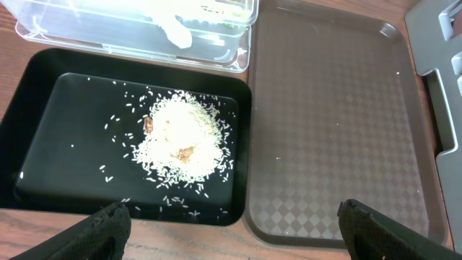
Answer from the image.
Quick one: lateral offset from the jaws to the black tray at 58,144? Answer in meters. Just the number. Count right as positive. Answer: -0.213
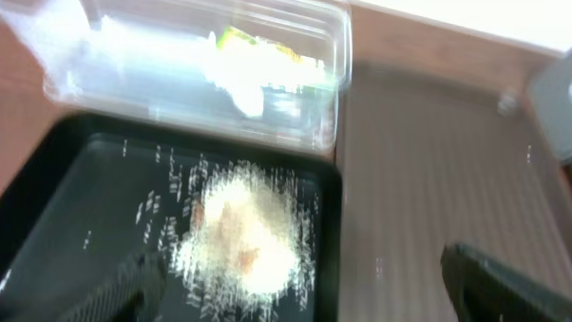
Quick one: lateral offset from the jaws to the black tray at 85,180? Answer in meters. Just the number. Positive means right. Answer: -0.205
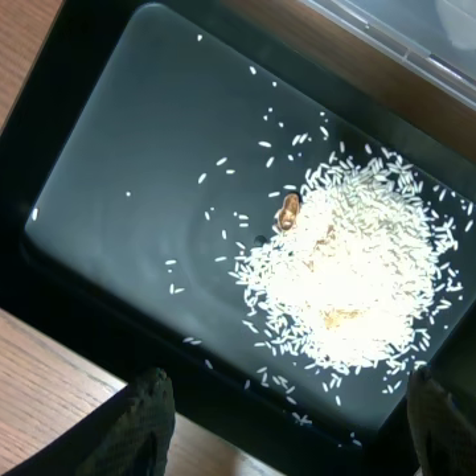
Quick one: lateral offset from the jaws to the black tray at 78,278? Answer in meters. Just the number. Use signs: + is right. Answer: -0.124
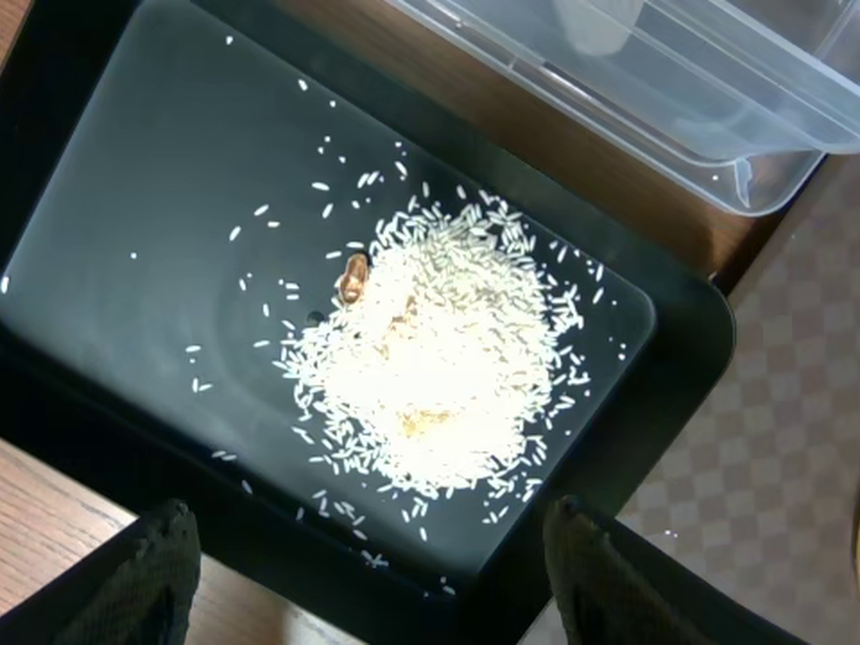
Quick one: lateral offset from the jaws to the black tray at 52,361? Answer in meters. Just the number. Positive means right. Answer: -0.137
